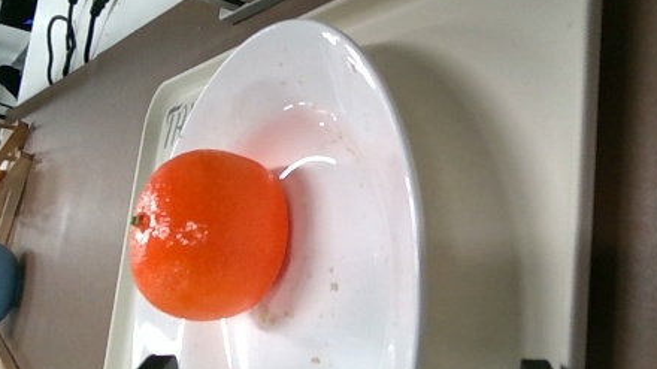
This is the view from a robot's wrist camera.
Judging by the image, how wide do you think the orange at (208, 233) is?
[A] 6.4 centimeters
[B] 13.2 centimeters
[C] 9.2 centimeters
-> [A] 6.4 centimeters
